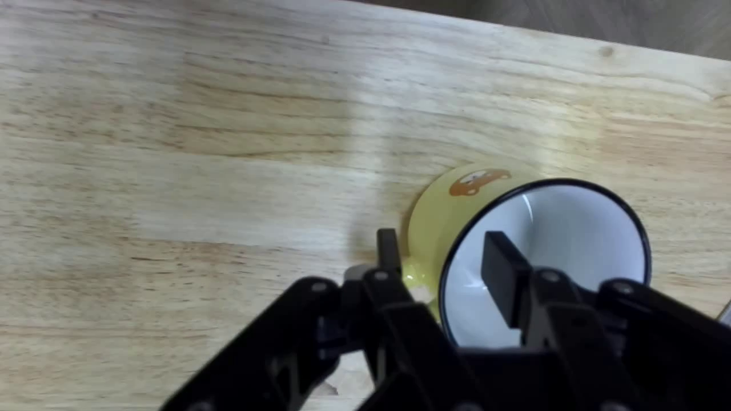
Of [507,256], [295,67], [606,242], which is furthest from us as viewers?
[295,67]

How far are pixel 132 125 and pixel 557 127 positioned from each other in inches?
9.41

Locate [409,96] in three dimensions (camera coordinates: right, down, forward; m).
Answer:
(0.023, -0.063, 0.235)

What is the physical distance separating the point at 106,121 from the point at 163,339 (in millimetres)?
129

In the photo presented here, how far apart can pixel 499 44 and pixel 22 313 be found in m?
0.31

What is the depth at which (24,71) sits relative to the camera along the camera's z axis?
0.21 meters

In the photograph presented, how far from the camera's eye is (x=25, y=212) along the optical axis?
0.22 metres

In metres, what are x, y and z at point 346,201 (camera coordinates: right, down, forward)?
(-0.012, -0.004, 0.245)

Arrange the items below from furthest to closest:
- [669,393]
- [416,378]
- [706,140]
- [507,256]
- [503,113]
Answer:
[706,140] → [503,113] → [507,256] → [669,393] → [416,378]

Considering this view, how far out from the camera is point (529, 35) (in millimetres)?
235

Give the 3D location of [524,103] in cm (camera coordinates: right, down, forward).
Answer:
(9.1, -6.1, 24.5)

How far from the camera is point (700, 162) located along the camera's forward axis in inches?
10.67

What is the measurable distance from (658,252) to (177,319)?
314mm

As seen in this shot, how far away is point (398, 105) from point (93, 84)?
158mm

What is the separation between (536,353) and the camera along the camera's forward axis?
3.80 inches

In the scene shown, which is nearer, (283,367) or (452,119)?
(283,367)

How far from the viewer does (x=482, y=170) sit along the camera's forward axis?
0.21 m

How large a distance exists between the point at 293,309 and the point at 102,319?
0.642 feet

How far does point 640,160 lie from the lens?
265mm

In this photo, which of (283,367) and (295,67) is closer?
(283,367)

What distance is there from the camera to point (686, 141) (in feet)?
0.87

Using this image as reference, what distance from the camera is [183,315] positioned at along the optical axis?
9.84 inches

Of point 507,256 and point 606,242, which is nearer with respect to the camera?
point 507,256
